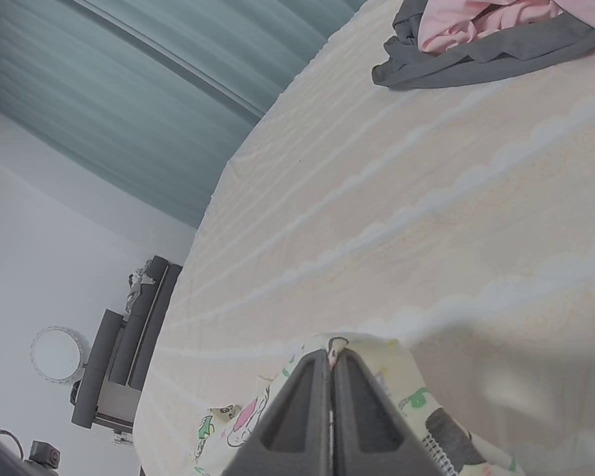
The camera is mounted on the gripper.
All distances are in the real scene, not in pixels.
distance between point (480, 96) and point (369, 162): 0.12 metres
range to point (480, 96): 0.16 metres
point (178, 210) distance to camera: 2.47 metres
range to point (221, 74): 1.33 metres
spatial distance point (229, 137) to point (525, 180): 1.81 metres
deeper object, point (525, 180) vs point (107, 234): point (107, 234)
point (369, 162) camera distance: 0.25 metres
